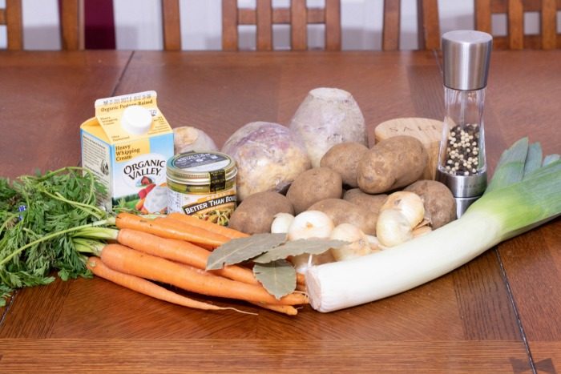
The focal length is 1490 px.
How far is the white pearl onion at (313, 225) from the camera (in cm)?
138.7
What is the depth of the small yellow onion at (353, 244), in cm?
137.9
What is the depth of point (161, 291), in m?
1.37
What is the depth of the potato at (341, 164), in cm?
149.7
